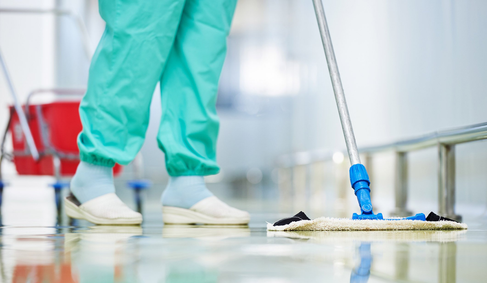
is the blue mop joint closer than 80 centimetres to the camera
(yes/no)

No

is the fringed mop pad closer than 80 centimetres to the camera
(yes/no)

No

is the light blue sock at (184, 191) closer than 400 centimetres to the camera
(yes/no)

Yes

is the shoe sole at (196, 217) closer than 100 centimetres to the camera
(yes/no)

No

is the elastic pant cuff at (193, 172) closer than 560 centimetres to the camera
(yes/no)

Yes

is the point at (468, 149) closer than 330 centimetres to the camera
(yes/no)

Yes

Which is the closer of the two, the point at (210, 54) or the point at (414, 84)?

The point at (210, 54)

